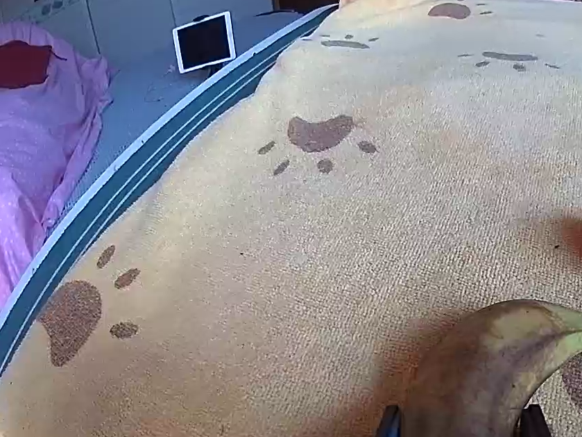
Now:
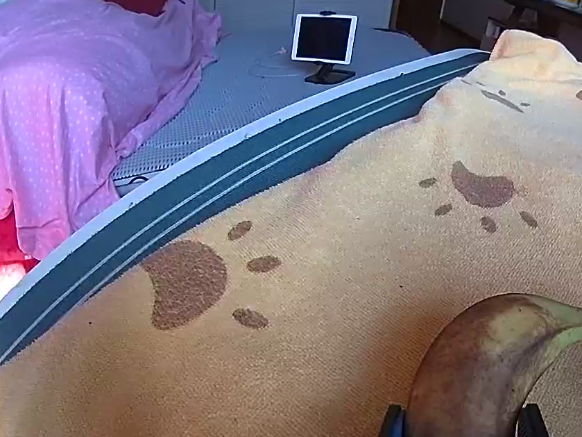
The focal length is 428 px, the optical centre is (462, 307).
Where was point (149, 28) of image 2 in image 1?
[37, 97]
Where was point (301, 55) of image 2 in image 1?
[188, 66]
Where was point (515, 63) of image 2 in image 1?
[362, 4]
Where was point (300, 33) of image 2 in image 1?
[181, 46]
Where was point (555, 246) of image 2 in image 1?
[394, 163]
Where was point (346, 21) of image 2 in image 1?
[220, 20]
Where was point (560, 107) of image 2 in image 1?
[410, 30]
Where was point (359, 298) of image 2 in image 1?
[206, 277]
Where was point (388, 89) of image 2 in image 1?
[241, 73]
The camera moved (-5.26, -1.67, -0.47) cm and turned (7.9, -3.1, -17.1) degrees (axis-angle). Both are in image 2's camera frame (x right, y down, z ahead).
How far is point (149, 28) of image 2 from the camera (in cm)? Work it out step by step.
Same point in image 1: (37, 97)
Lens distortion: too large to triangulate
Depth ~ 85.8 cm
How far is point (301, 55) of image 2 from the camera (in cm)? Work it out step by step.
Same point in image 1: (188, 66)
Lens distortion: too large to triangulate
Depth ~ 117.7 cm
